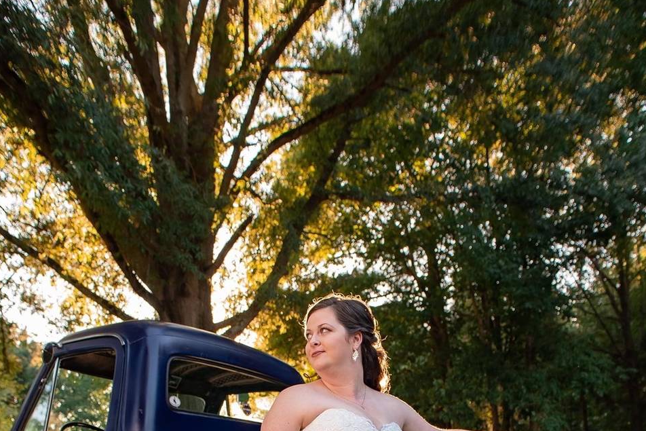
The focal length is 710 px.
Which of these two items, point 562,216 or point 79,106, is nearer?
point 79,106

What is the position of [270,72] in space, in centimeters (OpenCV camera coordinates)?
(-99, -270, 1340)

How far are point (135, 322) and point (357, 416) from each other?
1.52 metres

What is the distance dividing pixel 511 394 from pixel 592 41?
31.8 ft

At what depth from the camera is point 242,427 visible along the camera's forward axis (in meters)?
4.08

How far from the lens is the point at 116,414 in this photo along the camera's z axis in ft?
11.6

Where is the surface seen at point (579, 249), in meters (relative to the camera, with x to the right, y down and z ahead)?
(5.22, 0.69, 14.45)

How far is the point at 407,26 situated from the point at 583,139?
3.24 m

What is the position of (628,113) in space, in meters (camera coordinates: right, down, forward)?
(4.75, -1.59, 11.07)

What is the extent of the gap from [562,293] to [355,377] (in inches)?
510

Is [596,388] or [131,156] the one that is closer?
[131,156]

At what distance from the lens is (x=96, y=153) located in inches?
331

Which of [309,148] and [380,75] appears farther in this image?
[309,148]

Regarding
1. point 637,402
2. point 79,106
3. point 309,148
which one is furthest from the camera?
point 637,402

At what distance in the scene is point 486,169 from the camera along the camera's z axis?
13143 mm

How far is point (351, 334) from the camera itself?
3204 mm

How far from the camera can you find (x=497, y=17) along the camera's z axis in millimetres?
10204

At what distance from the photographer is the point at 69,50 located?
775cm

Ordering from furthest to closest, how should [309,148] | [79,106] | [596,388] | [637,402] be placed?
[637,402]
[596,388]
[309,148]
[79,106]

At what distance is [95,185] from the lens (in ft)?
27.5

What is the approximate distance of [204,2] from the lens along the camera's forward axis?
12.9 metres

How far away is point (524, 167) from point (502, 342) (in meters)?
8.32

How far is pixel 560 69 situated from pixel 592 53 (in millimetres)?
477
